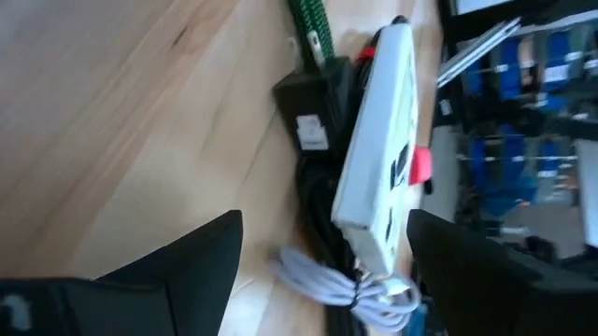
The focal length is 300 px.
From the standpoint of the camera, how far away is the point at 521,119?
2.054 ft

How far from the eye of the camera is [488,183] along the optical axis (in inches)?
170.65

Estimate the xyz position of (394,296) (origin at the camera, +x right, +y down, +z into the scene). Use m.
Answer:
(0.056, 0.075, 0.181)

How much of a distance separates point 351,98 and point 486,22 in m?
0.487

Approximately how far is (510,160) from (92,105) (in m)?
5.252

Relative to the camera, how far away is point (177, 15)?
0.343 feet

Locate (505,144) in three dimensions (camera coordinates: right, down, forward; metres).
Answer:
(3.026, -0.398, 4.451)

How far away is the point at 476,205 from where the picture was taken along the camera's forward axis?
4298mm

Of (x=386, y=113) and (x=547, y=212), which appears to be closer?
(x=386, y=113)

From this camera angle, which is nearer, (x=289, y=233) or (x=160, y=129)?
(x=160, y=129)

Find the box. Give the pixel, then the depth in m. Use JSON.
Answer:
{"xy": [379, 148], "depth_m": 0.129}

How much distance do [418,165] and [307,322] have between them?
0.501ft

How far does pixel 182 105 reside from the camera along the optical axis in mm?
106

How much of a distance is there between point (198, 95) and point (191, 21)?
0.087 ft

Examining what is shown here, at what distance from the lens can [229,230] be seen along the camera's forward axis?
0.295 feet

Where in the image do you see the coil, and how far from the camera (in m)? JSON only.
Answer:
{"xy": [346, 286], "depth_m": 0.154}

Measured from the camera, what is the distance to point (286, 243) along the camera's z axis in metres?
0.154

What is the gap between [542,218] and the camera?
3901 mm

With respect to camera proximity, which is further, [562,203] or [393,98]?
[562,203]
